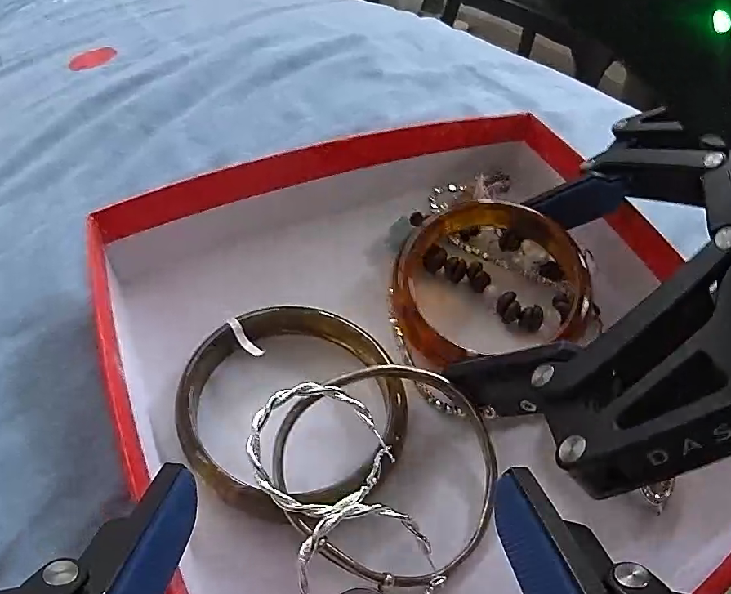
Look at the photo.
depth of point (79,580): 6.3 cm
distance camera to point (698,529): 14.0 cm
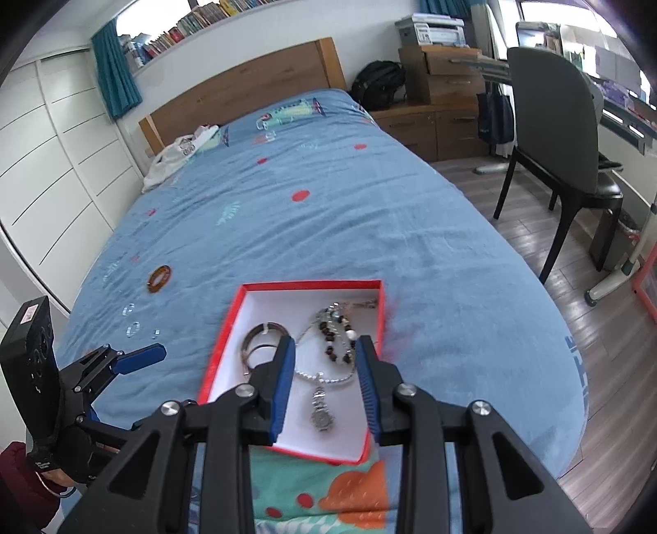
depth of point (412,203): 43.4 cm
distance camera to point (369,470): 18.8 cm
